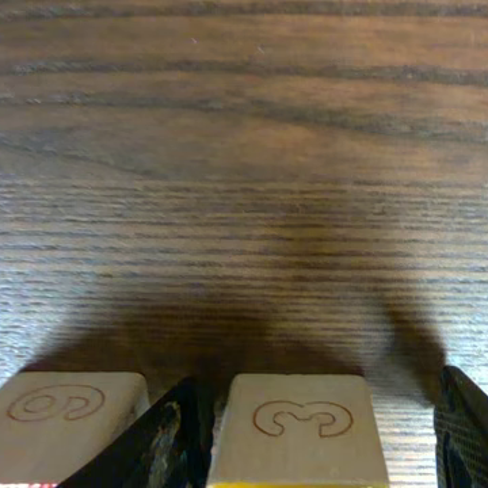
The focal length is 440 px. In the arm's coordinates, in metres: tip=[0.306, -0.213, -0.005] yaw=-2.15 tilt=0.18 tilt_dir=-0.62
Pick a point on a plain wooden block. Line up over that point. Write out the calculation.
Plain wooden block: at (300, 438)
Where the gripper would land: (303, 400)
Offset right in the picture: about -0.001 m
Offset up in the picture: about 0.003 m
Picture right, in the arm's axes = (cos(yaw), sin(yaw)) = (cos(-2.15), sin(-2.15)) = (-0.547, -0.837)
Picture up, in the arm's axes = (-sin(yaw), cos(yaw)) = (0.837, -0.547)
Move = offset right * picture right + offset up * picture up = -0.001 * (-0.547, -0.837) + 0.003 * (0.837, -0.547) = (0.003, -0.001) m
New position = tip + move = (0.306, -0.213) + (0.003, -0.001) = (0.309, -0.214) m
Distance to move = sqrt(0.003^2 + (-0.001)^2) = 0.003 m
Lined up to begin with (within 0.02 m)? 0.003 < 0.02, so yes
